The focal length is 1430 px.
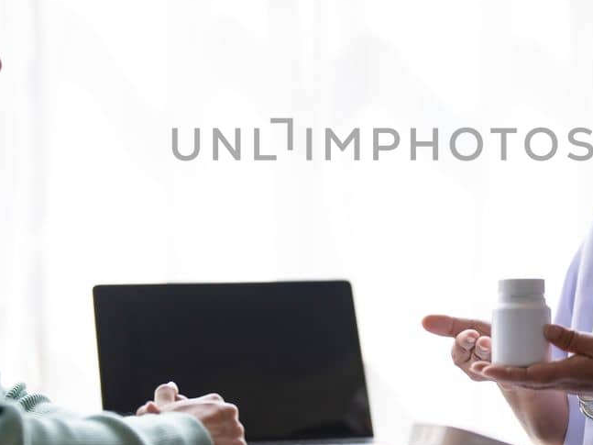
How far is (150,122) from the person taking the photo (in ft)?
9.30

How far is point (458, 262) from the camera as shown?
119 inches

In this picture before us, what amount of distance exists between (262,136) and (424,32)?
427 mm

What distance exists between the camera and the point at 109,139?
2.82 meters

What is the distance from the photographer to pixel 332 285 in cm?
199

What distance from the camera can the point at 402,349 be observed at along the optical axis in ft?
9.83

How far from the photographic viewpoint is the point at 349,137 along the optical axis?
9.70 ft

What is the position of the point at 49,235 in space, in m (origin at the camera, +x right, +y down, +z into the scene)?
(-0.47, 0.02, 2.78)

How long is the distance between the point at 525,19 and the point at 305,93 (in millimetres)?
537

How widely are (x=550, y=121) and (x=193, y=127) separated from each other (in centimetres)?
81

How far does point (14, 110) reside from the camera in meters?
2.75

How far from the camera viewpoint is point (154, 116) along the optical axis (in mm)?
2838

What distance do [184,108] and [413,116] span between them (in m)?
0.49

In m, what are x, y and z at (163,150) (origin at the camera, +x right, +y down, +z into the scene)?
(-0.26, -0.14, 2.84)

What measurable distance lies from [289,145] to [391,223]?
277mm

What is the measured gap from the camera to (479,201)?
3.05 metres

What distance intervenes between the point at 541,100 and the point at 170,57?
2.74 ft

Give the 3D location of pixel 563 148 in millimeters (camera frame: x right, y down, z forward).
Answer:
(588, -163, 3129)
